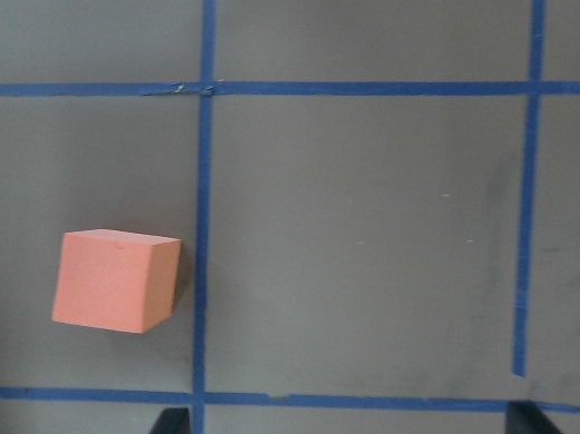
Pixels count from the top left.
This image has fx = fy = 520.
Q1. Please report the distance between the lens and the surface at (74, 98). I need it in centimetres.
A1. It's 40.2 centimetres away.

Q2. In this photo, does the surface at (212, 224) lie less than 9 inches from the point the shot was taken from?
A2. no

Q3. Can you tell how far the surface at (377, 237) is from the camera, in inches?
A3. 15.2 inches, roughly.

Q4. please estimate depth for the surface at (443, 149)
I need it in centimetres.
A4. 38.1 centimetres or so.

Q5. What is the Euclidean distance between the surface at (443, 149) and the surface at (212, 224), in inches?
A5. roughly 7.2 inches

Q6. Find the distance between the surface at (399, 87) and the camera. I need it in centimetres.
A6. Roughly 38.2 centimetres.

